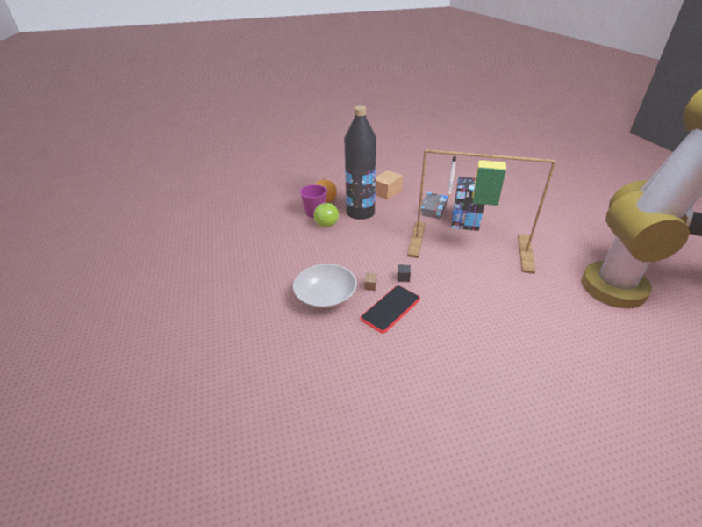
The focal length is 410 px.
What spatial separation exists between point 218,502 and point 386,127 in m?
1.57

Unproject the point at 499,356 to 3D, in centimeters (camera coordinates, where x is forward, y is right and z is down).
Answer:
(80.2, 29.4, 18.3)

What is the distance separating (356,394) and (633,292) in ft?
2.12

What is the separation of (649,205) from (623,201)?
0.06m

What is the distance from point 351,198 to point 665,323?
0.80 meters

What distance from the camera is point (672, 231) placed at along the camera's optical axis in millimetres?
779

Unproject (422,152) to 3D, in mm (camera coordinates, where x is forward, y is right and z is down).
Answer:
(1578, 278, -431)

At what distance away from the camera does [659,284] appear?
958 millimetres

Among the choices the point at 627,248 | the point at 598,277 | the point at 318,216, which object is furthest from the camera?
the point at 318,216

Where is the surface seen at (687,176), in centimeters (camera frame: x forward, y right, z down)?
(73.7, 61.0, -15.8)

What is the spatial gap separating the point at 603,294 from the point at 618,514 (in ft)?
1.53

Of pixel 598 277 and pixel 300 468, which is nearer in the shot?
pixel 300 468

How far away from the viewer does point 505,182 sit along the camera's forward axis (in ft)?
4.50

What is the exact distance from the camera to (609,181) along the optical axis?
1363mm

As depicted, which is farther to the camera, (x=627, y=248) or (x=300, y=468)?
(x=627, y=248)

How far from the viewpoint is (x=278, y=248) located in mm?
1101

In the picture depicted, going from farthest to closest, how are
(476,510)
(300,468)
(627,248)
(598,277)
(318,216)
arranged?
(318,216)
(598,277)
(627,248)
(300,468)
(476,510)

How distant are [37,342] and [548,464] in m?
1.00

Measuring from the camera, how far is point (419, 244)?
1081 mm

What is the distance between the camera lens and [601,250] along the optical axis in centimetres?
106.4

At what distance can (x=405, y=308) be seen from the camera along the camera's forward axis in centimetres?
89.9

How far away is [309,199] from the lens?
45.97 inches

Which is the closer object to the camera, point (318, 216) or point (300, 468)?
point (300, 468)
